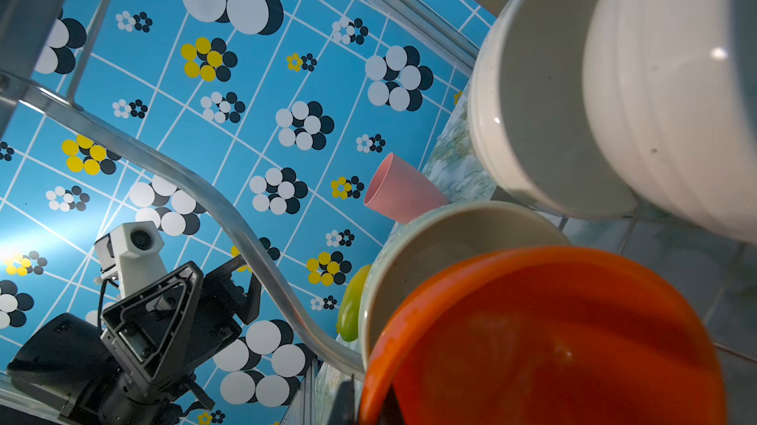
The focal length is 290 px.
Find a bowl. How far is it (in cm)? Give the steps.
Position in the image: (509, 226)
Opposite edges: (359, 311), (528, 209)
Apparent size = sqrt((528 - 359)**2 + (311 - 209)**2) = 197 px
Physical size ~ 8.7 cm
Distance from the camera = focal length * physical size / apparent size = 290 * 8.7 / 197 = 12.8 cm
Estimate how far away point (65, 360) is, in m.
0.271
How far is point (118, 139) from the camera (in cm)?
16.5
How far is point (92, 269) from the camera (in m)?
0.624
